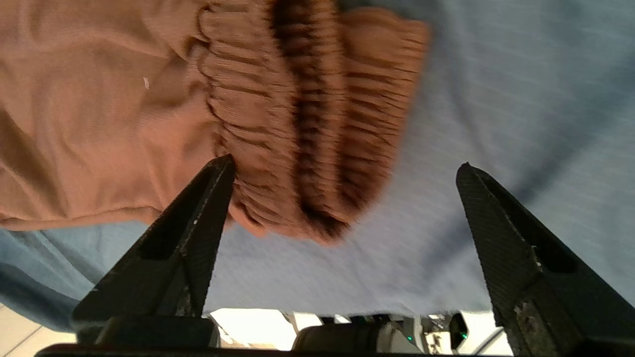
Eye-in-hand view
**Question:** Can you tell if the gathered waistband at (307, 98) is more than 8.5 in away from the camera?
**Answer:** no

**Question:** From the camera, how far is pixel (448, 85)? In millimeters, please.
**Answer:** 123 mm, roughly.

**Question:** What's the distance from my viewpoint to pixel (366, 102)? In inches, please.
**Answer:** Depth: 4.6 in.

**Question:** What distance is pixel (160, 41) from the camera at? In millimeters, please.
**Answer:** Roughly 132 mm.

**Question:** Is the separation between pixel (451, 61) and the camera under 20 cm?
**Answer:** yes

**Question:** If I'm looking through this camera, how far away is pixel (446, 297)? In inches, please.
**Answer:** 7.3 in.

